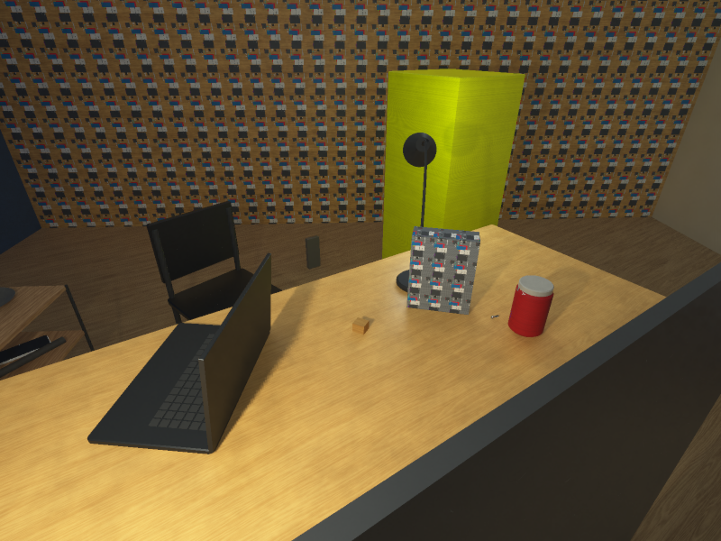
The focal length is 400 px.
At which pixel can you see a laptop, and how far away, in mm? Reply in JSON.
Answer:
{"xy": [175, 381], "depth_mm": 818}

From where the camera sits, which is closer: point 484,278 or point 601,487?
point 601,487

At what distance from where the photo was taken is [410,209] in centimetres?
225.6

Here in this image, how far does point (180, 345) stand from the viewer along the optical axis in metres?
0.915

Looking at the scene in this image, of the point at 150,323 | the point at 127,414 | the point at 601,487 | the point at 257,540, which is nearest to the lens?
the point at 257,540

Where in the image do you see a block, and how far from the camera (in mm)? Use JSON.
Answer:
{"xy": [360, 325], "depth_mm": 963}

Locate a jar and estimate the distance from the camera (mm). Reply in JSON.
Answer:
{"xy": [531, 306], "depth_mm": 918}

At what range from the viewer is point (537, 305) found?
2.995ft

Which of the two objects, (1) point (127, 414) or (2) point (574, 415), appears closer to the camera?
(2) point (574, 415)

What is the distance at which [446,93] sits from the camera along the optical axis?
1.816 metres

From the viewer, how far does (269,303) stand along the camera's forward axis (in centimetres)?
92.7

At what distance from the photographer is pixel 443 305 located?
41.09 inches

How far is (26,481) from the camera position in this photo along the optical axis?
64.4 cm

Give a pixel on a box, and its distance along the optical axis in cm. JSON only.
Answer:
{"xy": [442, 269], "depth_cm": 99.4}

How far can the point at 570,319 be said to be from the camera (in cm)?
102.8

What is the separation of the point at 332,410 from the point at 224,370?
0.725 feet

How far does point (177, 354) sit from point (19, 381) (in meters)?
0.310

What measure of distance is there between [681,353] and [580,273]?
2.346 ft

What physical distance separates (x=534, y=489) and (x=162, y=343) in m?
0.807

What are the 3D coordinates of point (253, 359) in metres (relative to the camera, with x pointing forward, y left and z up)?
(0.857, 0.227, -0.188)

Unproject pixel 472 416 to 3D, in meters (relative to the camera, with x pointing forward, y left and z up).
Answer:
(0.761, -0.212, -0.275)
